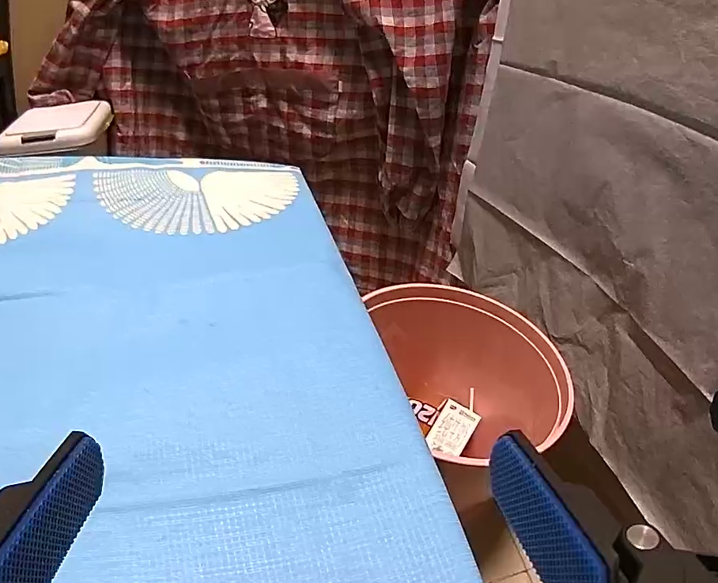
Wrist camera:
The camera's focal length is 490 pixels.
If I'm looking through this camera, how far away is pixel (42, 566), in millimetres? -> 66 millimetres
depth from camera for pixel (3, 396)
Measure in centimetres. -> 27.1 centimetres
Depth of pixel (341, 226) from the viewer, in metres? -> 0.929 metres
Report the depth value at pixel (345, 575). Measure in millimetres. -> 230 millimetres
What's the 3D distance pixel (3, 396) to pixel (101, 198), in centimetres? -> 32.1 centimetres
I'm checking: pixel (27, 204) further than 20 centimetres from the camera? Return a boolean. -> true
